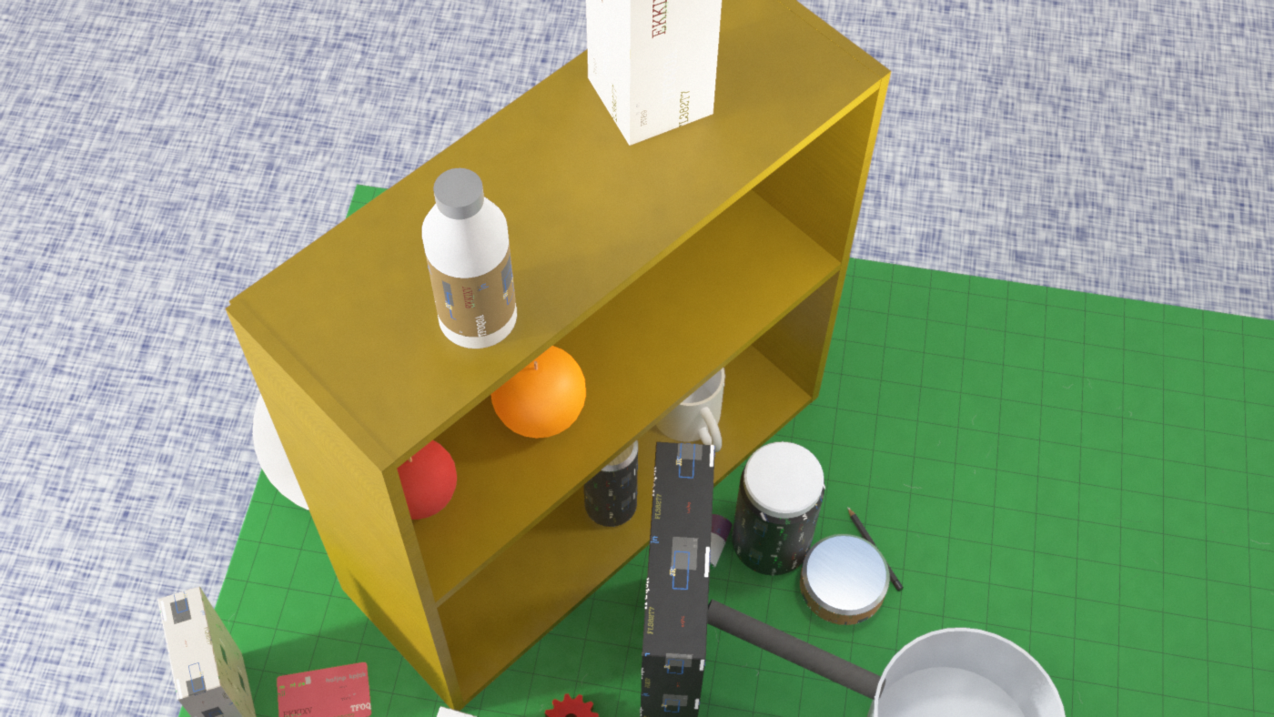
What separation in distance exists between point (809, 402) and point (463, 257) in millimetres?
728

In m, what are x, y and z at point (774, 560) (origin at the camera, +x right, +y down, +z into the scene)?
(0.134, 0.196, 1.488)

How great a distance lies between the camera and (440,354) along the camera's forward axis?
1.05 meters

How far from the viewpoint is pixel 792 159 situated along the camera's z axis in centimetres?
135.5

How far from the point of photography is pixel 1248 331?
1.68 metres

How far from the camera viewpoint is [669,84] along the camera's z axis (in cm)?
110.8

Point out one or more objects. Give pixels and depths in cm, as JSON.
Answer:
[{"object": "pencil", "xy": [869, 539], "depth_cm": 154.2}, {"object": "card", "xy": [326, 692], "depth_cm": 146.3}]

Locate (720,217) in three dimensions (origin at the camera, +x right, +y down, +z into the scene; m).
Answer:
(0.077, -0.131, 1.425)

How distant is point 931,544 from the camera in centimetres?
154.7

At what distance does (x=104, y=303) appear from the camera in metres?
2.41

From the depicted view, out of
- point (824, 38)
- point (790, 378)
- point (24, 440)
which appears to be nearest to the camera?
point (824, 38)

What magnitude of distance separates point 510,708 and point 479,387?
1.709 ft

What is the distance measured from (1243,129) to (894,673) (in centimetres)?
157.1

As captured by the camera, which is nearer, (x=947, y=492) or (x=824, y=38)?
(x=824, y=38)

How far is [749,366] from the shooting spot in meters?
1.64

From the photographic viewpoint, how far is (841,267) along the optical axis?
4.620 ft

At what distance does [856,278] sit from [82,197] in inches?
55.85
